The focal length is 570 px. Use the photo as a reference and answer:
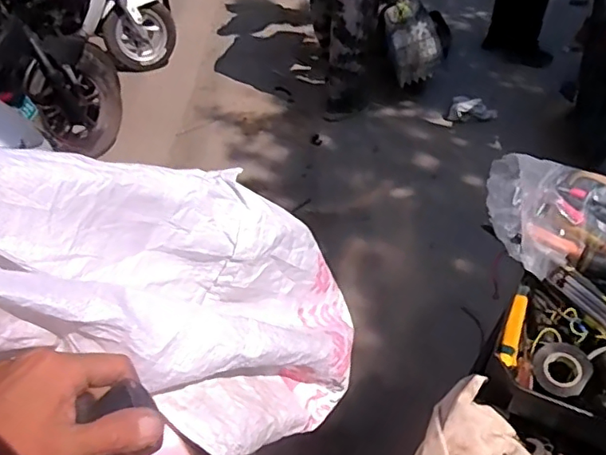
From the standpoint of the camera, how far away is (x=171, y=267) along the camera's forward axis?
0.50 m

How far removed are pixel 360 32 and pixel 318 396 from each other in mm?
2047

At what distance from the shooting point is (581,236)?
2.357 ft

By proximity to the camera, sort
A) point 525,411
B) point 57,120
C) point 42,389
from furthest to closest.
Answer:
point 57,120, point 525,411, point 42,389

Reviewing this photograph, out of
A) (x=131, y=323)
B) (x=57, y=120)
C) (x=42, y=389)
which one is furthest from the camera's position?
(x=57, y=120)

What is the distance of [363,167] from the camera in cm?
236.5

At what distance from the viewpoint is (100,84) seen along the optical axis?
2.29m

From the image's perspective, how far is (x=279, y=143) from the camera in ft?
8.02

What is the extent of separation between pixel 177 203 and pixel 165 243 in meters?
0.04

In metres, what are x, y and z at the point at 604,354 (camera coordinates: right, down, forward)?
(0.330, 0.139, 0.609)

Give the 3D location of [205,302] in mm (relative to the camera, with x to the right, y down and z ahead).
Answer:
(-93, 71, 536)

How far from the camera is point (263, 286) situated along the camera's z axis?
0.57 m

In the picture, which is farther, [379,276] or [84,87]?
[84,87]

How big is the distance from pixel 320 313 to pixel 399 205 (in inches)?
59.33

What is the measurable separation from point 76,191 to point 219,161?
76.88 inches

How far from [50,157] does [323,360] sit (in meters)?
0.30

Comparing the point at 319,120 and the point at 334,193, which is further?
the point at 319,120

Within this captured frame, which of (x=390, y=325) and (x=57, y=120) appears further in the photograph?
(x=57, y=120)

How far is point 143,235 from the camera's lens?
0.46m

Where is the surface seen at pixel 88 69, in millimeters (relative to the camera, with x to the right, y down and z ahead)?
(-816, -595, 2228)

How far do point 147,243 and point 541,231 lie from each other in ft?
1.61

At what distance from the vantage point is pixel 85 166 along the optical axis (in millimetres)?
420

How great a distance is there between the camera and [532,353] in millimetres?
633
